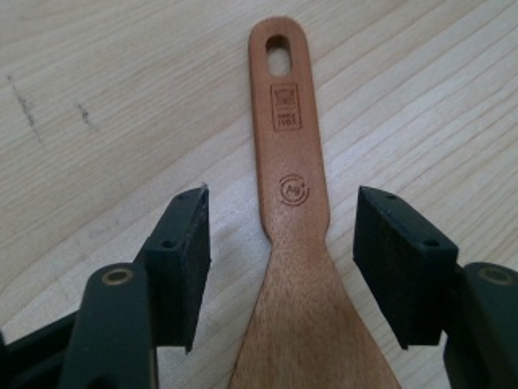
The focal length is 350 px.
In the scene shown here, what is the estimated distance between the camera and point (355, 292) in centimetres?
12.7

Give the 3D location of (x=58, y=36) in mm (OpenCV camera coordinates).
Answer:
(-92, -73, 158)

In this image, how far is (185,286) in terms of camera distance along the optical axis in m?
0.074

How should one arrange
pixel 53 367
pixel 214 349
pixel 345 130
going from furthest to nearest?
pixel 345 130
pixel 214 349
pixel 53 367

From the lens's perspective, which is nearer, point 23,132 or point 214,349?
point 214,349

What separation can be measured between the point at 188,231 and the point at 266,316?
5.5 centimetres

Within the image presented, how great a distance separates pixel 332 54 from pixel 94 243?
126mm

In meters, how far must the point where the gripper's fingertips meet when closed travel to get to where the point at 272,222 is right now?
0.012

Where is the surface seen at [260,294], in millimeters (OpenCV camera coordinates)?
(0, 34, 121)

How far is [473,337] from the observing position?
6.3 cm

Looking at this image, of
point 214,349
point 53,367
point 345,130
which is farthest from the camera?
point 345,130

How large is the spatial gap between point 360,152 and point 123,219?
0.317ft

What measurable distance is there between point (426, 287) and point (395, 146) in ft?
0.267

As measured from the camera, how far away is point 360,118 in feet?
0.476

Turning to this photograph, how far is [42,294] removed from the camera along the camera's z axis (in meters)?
0.128

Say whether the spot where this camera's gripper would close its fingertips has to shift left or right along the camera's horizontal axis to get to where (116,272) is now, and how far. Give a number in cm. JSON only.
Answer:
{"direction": "left", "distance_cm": 3.4}

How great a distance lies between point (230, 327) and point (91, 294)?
7.1cm

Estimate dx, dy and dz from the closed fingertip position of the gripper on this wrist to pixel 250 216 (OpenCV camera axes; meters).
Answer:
(-0.009, 0.001, 0.021)

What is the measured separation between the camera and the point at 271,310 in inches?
4.70

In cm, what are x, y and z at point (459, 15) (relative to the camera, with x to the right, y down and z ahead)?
(8.9, -7.9, 15.8)

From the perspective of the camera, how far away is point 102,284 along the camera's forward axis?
6.5 cm

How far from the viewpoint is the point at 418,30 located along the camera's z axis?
156mm

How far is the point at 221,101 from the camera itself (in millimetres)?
148

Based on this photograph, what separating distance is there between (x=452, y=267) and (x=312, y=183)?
0.063 m

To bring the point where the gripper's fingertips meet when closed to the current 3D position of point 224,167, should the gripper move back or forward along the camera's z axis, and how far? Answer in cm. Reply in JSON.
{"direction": "forward", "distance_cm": 2.6}

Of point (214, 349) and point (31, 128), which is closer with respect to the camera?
point (214, 349)
